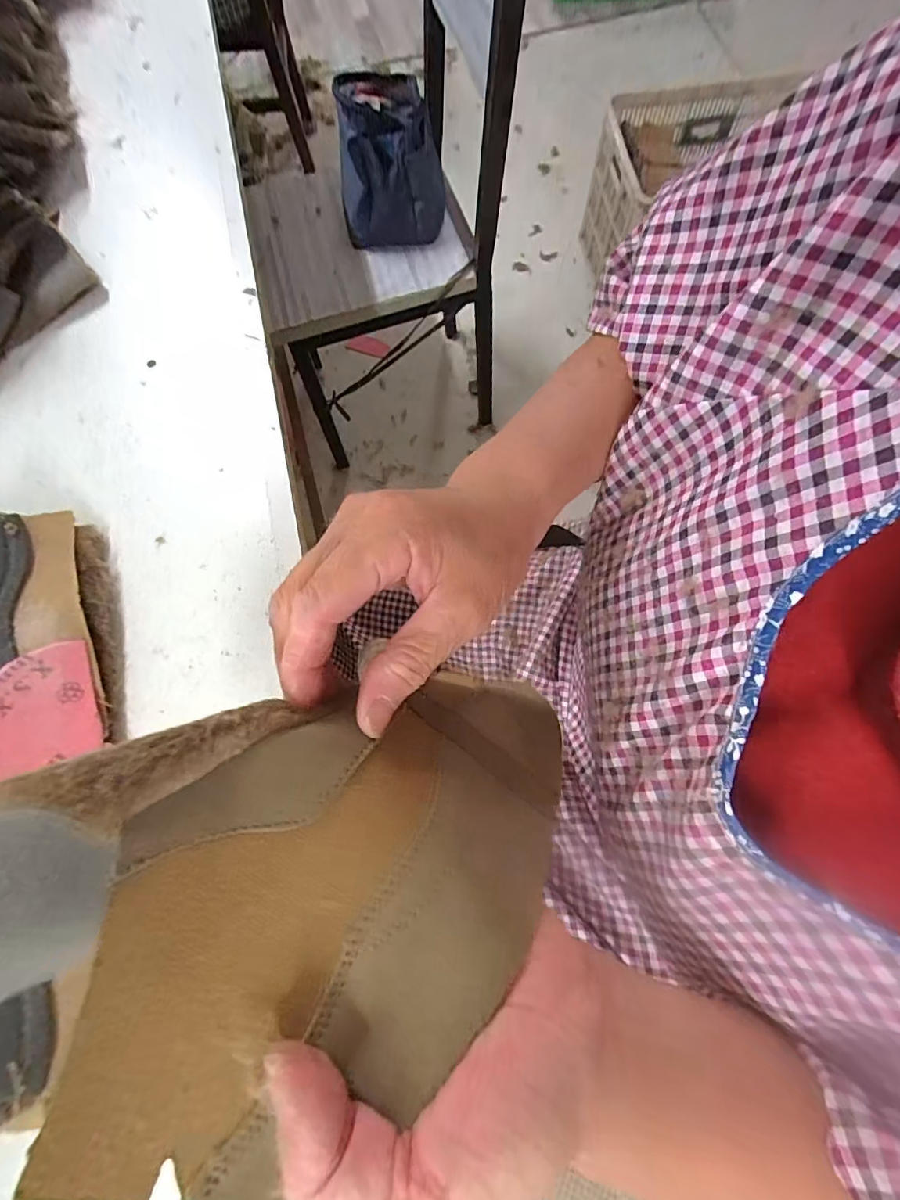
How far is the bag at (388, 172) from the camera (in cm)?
82.3
